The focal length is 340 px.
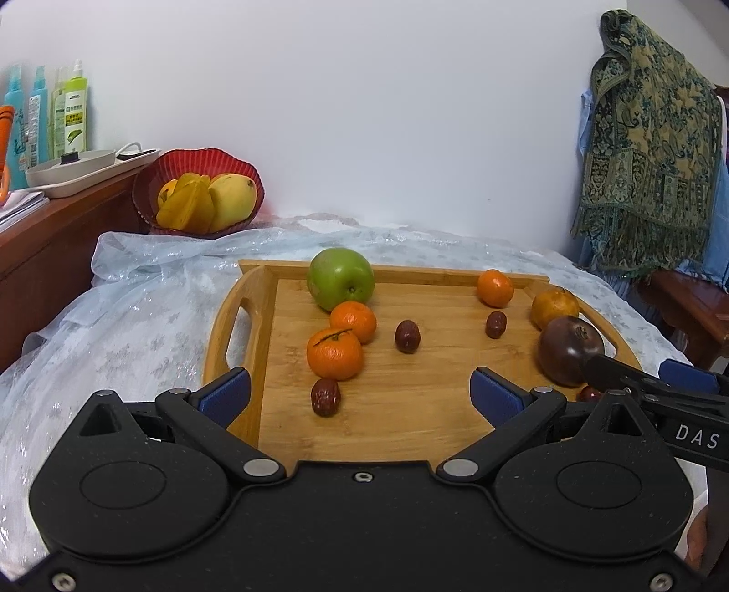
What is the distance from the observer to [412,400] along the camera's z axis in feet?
0.751

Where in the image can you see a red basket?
(150,182)

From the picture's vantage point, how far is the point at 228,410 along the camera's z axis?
0.114 m

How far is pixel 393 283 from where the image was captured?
0.371 metres

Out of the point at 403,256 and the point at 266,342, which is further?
the point at 403,256

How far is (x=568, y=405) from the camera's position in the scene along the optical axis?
0.281 ft

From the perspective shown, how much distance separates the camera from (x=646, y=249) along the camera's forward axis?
60.2cm

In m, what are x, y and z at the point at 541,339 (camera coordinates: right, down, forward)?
(0.155, 0.046, 0.264)

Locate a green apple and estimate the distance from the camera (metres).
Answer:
(341, 279), 0.280 metres

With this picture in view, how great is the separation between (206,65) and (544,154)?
730 millimetres

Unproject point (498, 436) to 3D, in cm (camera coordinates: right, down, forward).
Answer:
(3.2, 3.5, 6.9)

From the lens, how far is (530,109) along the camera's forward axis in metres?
0.592

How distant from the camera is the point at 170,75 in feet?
1.618

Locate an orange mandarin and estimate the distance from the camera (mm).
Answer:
(335,354), 225 mm

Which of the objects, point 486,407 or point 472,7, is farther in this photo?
point 472,7

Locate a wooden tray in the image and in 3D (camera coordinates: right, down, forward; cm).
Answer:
[410, 424], at (3.2, 9.0, 20.9)

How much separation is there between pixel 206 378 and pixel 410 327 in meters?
0.159

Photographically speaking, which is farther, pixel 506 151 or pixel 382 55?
pixel 506 151

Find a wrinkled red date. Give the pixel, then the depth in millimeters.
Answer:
(325, 397), 202 millimeters

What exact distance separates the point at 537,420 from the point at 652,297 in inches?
31.02

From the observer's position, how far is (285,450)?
18.0cm

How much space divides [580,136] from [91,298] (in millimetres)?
936
